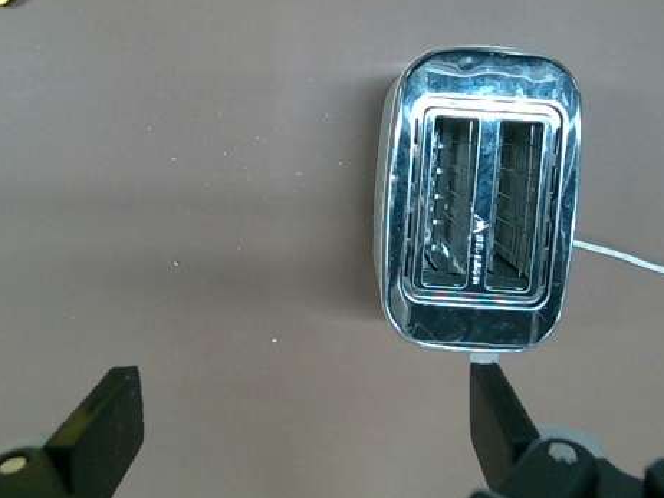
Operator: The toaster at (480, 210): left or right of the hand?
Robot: right
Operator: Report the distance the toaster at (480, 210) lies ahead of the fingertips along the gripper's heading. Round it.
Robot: 28 centimeters
